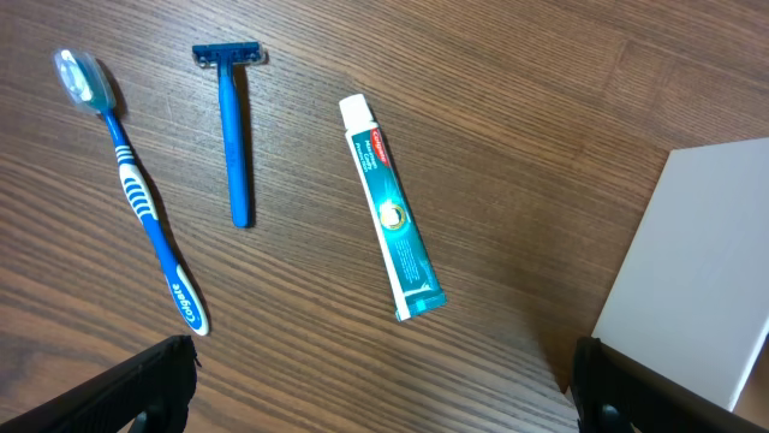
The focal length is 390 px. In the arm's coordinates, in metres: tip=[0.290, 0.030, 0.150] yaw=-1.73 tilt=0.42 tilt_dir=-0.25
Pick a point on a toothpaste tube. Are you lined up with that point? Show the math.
Toothpaste tube: at (417, 292)
Where the gripper would land: (374, 259)
Offset right in the image ≈ 0.028 m
Offset up in the image ≈ -0.021 m
Image right, in the arm's axes = (cos(yaw), sin(yaw)) = (cos(-1.73), sin(-1.73)) = (-0.159, -0.987)
Image up, in the arm's axes = (-sin(yaw), cos(yaw)) = (0.987, -0.159)
Move = offset right × image right + offset up × image up = 0.028 × (-0.159, -0.987) + (-0.021) × (0.987, -0.159) = (-0.025, -0.024) m
New position = tip + move = (0.290, 0.030) + (-0.025, -0.024) = (0.265, 0.006) m
Length of the move = √((-0.025)² + (-0.024)²) = 0.035 m
Lined up (within 0.02 m)? 0.035 ≥ 0.02, so no
